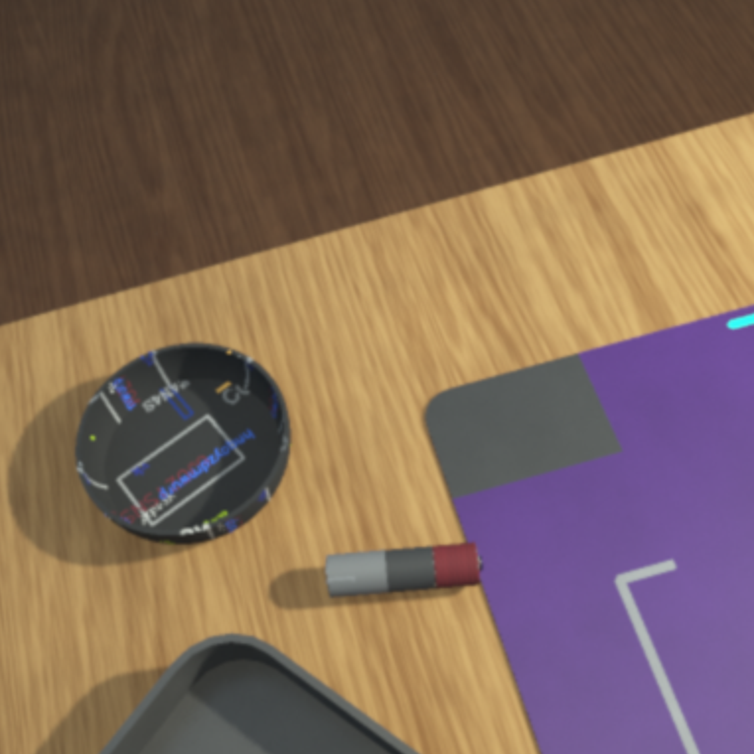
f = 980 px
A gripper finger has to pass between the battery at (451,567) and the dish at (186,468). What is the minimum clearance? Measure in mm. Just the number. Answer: 29
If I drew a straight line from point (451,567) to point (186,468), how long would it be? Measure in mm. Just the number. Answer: 105
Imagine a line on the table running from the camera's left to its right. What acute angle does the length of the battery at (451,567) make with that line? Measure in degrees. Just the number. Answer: 4
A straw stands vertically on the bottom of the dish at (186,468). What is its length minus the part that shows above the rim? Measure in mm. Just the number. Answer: 17
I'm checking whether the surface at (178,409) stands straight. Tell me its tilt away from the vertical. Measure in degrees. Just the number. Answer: 90
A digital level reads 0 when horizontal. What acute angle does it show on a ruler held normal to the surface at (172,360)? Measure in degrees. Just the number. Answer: 7
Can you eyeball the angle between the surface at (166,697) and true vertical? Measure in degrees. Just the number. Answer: 2
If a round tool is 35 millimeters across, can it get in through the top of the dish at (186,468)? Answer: yep
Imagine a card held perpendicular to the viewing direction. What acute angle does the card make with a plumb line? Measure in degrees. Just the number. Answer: 59
